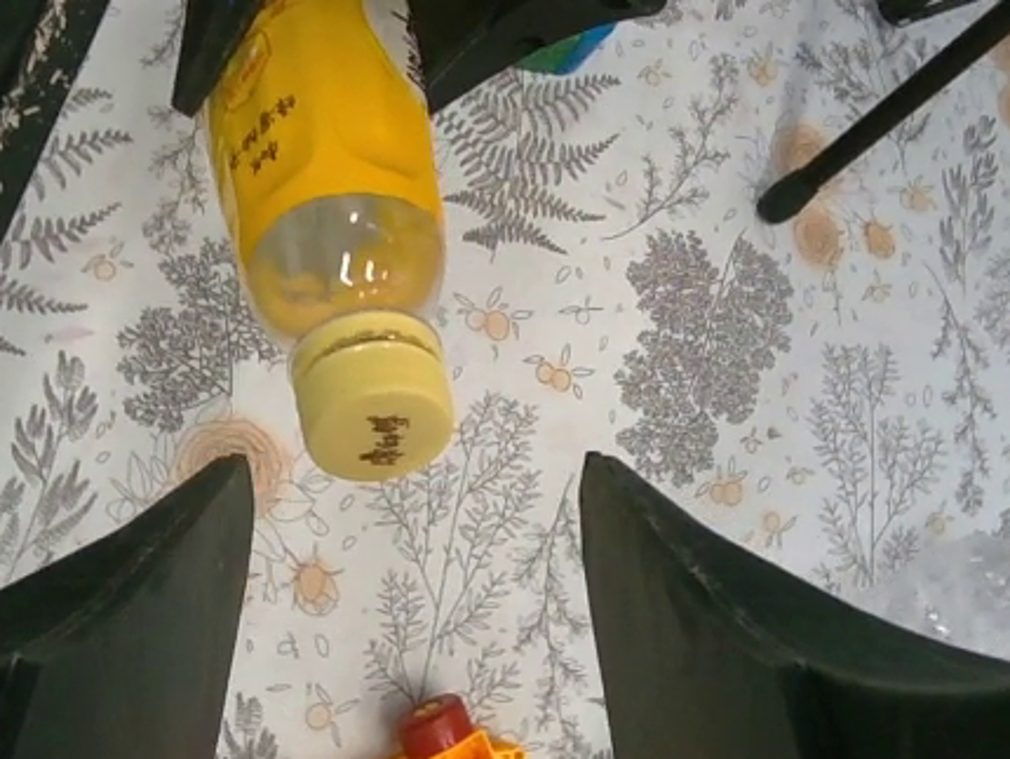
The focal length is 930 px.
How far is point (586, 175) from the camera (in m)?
0.43
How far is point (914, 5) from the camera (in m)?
0.48
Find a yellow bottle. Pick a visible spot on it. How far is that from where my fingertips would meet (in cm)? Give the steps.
Where the fingertips would meet: at (417, 477), depth ≈ 14.9 cm
Yellow bottle: at (322, 160), depth ≈ 19.8 cm
Forward = object depth - fingertip depth = 19.8 - 14.9 = 4.9 cm
Right of the fingertips ≈ -2.1 cm
Down from the fingertips ≈ -6.1 cm
Straight-line distance = sqrt(forward^2 + right^2 + down^2) = sqrt(4.9^2 + (-2.1)^2 + (-6.1)^2) = 8.1 cm
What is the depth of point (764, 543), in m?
0.42
